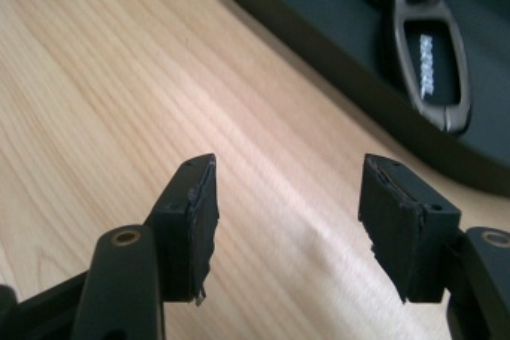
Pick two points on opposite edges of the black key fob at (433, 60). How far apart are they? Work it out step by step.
True span ≈ 4.1 cm
Edge pixels: (384, 67), (464, 56)
Apparent span = sqrt((464 - 384)^2 + (67 - 56)^2) = 81 px
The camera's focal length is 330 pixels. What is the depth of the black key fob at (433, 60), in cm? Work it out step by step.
Distance from the camera = focal length * true span / apparent span = 330 * 4.1 / 81 = 16.7 cm
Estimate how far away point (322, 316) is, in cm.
13.6
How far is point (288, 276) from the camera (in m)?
0.142
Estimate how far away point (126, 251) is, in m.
0.061
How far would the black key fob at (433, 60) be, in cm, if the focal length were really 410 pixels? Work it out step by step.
Distance from the camera = focal length * true span / apparent span = 410 * 4.1 / 81 = 20.8 cm
